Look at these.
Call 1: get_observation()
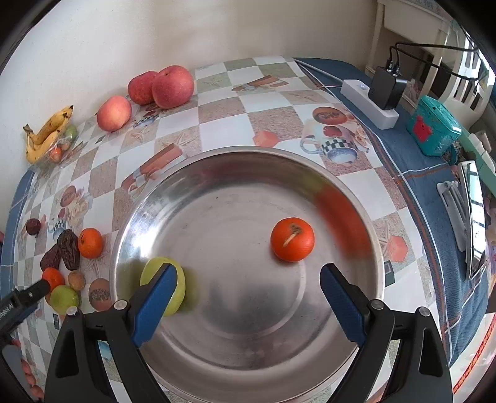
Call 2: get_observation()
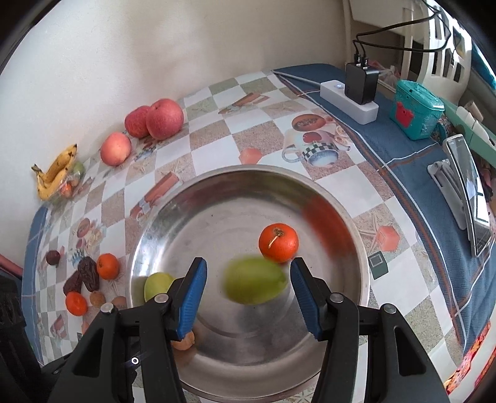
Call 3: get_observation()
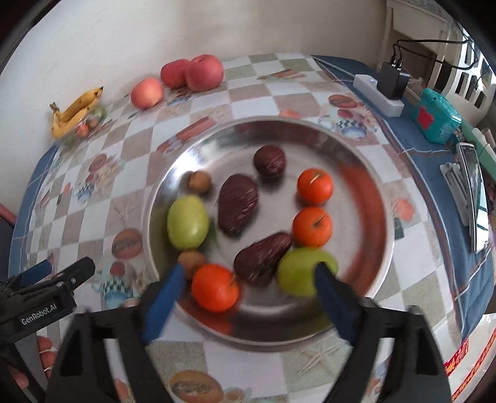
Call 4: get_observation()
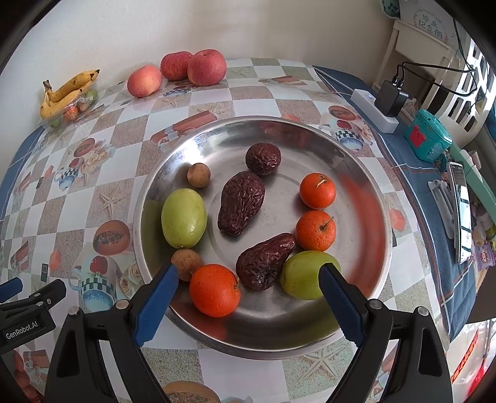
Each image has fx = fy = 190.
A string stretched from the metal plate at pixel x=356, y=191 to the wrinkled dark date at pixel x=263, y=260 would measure 12.9 cm.
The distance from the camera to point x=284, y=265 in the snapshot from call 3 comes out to 13.5 cm.
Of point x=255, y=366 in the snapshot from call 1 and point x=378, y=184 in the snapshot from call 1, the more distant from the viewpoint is point x=378, y=184 in the snapshot from call 1.
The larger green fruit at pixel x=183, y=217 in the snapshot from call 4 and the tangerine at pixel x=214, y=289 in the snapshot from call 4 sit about 5.9 cm from each other.
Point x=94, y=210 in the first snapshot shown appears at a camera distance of 20.2 cm.
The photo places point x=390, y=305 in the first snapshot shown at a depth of 13.0 cm.
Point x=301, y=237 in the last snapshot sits 15.1 cm from the camera.
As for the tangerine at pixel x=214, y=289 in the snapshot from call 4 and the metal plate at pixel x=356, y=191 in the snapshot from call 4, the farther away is the metal plate.
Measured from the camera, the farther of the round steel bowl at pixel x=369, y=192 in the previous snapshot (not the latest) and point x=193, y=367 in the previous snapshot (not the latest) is the round steel bowl at pixel x=369, y=192 in the previous snapshot (not the latest).
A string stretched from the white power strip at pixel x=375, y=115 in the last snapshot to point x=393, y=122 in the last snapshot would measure 3.9 cm.
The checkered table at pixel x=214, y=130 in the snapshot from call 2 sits 28.1 cm from the camera.
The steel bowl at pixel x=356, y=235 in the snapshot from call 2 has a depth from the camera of 14.1 cm.
